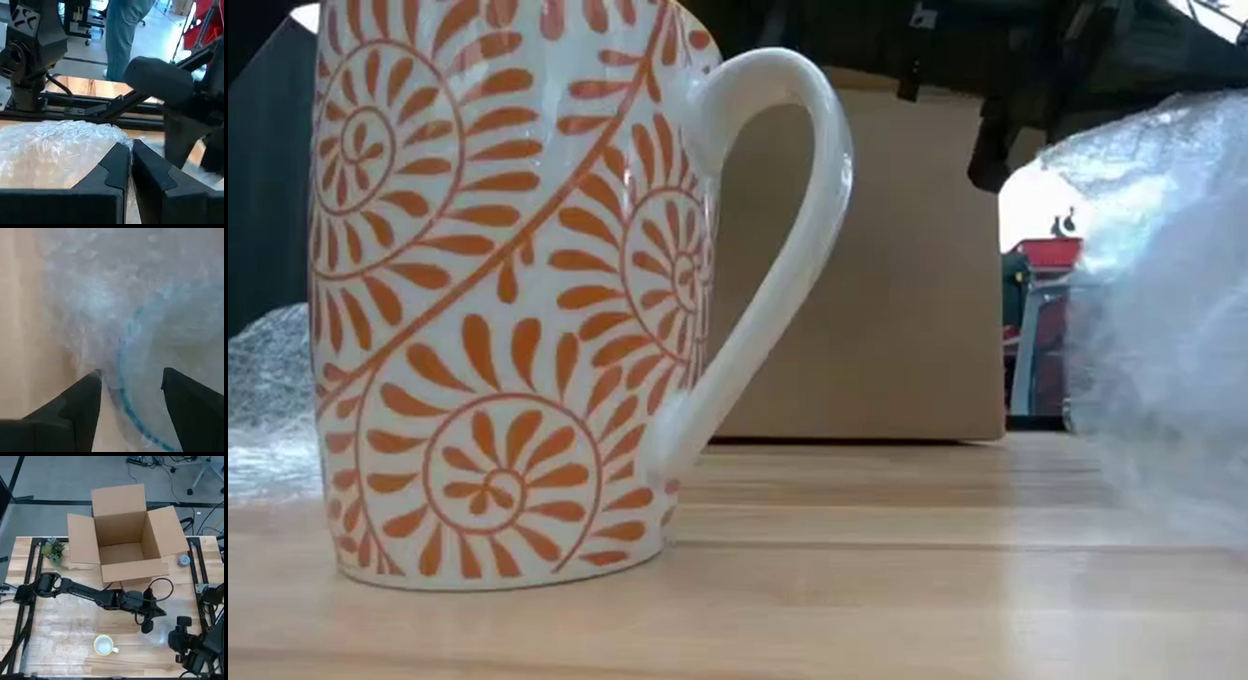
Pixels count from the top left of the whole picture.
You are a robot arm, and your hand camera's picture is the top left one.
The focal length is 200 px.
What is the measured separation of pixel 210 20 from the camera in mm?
1825

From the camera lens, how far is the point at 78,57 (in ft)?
8.285

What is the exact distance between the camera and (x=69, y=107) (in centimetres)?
38.8

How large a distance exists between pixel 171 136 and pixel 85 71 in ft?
7.093

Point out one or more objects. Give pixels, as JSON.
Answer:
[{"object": "bubble wrap", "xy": [46, 156]}]

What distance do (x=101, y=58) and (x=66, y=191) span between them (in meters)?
2.702

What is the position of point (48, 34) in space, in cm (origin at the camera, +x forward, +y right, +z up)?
(28.0, -8.8, 10.7)

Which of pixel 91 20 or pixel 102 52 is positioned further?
pixel 91 20

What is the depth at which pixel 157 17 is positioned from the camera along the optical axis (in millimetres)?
4722

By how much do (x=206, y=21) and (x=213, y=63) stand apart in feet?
6.623

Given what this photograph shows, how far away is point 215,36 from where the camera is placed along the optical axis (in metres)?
1.754

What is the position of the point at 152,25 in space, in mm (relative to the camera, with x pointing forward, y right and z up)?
(4072, 825, 1741)

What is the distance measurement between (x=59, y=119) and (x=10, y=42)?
14.8cm

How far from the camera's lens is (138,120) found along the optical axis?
0.403 meters

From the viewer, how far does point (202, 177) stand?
0.199 meters

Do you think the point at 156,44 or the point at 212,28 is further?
the point at 156,44

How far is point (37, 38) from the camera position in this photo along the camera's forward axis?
268 millimetres
